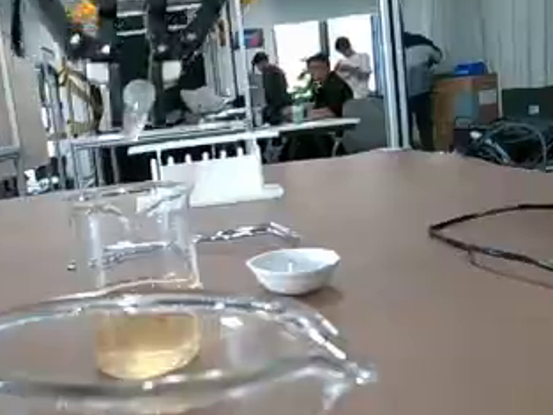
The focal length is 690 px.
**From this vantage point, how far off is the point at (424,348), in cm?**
38.4

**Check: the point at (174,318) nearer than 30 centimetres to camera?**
yes

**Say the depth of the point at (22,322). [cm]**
15.6

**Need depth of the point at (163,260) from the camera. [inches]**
14.5

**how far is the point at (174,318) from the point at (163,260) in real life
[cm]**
19.3

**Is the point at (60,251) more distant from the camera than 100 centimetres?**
no

